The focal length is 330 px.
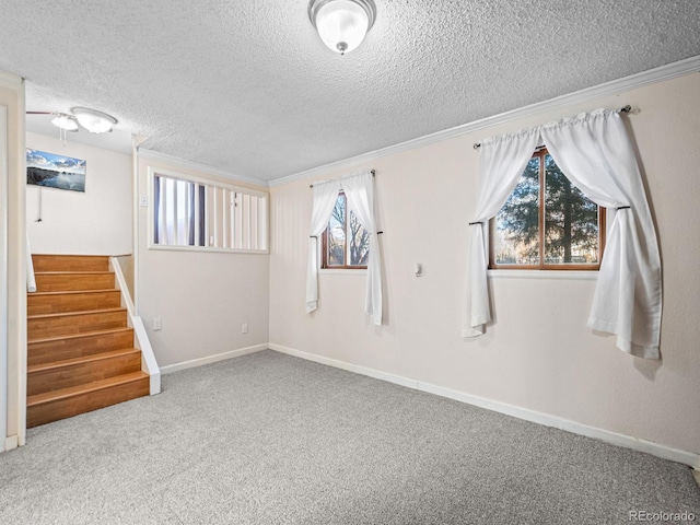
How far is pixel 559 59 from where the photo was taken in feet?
6.39

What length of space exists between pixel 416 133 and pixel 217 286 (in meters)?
2.97

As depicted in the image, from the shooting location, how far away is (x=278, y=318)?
4.61 metres

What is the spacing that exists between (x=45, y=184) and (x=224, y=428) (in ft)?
10.7

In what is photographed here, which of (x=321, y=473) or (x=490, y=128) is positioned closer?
(x=321, y=473)

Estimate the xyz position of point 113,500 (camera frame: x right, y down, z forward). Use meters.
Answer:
(-1.19, 1.19, 1.64)

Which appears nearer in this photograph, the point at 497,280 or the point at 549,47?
the point at 549,47

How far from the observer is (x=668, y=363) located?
204cm

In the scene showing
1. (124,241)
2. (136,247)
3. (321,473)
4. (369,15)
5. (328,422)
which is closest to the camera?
(369,15)

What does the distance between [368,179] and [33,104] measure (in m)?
2.86

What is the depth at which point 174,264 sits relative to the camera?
149 inches

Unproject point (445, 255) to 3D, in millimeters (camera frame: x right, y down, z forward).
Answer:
(879, -65, 3004)

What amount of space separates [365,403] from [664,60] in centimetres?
311

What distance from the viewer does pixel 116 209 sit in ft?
13.1

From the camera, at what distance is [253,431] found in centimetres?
235

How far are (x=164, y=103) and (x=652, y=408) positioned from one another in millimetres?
3997

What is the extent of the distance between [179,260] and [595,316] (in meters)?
4.01

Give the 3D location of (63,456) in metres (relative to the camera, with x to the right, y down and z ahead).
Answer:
(-1.76, 1.20, 2.02)

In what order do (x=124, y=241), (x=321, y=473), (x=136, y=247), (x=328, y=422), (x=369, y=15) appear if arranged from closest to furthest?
1. (x=369, y=15)
2. (x=321, y=473)
3. (x=328, y=422)
4. (x=136, y=247)
5. (x=124, y=241)

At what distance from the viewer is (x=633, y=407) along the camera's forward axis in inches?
84.0

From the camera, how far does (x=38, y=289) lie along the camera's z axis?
10.8 feet

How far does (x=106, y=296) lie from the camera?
3.50 meters

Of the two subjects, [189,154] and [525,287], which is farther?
[189,154]
